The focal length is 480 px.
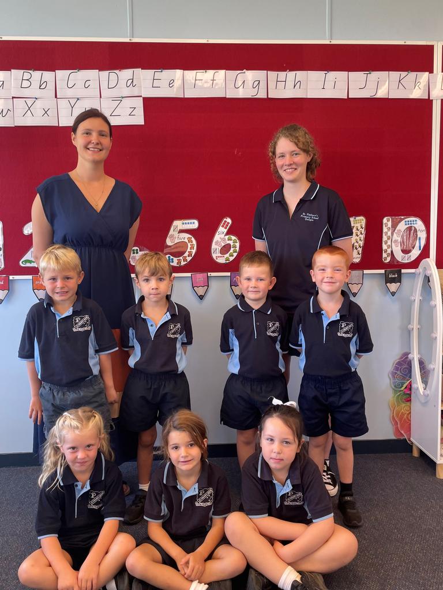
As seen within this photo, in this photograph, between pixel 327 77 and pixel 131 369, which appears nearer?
pixel 131 369

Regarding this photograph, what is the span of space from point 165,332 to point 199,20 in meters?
1.64

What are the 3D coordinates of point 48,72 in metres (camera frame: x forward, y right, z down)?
(2.44, -0.88, -1.13)

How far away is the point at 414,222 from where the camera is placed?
8.70 feet

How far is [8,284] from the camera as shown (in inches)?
101

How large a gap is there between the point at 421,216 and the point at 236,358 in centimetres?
136

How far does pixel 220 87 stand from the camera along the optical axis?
2.51 metres

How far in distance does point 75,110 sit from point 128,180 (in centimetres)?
43

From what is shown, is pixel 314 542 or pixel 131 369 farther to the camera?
pixel 131 369

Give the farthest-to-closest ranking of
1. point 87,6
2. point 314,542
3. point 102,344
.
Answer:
point 87,6
point 102,344
point 314,542

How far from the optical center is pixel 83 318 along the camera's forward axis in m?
1.93

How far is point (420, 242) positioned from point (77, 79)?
202 centimetres

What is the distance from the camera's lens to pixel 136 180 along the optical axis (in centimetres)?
254

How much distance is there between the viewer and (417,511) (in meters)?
2.11

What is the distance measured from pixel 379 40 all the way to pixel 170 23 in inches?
43.5

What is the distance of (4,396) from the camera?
2627 mm

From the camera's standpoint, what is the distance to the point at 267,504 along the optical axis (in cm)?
172

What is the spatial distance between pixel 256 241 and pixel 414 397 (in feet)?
4.10

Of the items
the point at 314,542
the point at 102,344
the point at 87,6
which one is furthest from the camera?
the point at 87,6

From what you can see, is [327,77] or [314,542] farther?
[327,77]

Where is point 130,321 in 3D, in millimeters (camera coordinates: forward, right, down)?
(2041, -388, 114)

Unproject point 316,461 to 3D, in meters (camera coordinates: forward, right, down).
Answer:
(2.20, 0.44, 0.76)

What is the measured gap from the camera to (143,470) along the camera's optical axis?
2.18 m
